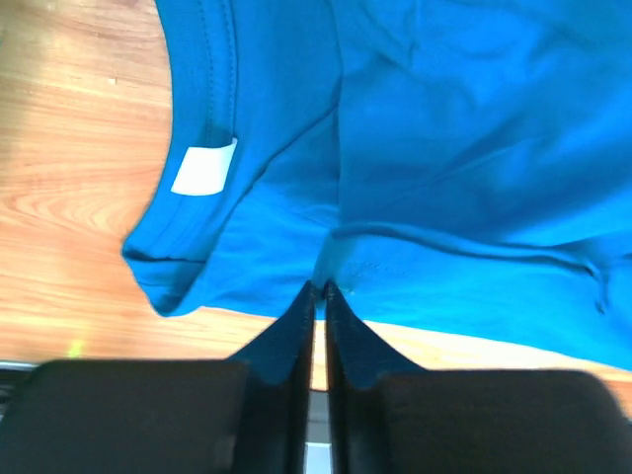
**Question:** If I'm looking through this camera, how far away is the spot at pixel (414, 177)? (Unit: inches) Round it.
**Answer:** 6 in.

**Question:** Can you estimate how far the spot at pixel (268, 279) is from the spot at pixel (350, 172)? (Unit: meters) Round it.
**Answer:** 0.08 m.

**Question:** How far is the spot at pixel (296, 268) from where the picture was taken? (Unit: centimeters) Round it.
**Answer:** 20 cm.

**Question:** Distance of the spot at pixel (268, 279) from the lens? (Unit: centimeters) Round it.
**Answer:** 21 cm.

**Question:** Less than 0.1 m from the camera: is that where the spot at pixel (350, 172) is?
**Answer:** No.

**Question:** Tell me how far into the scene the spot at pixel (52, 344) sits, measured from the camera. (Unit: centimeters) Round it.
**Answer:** 27 cm.

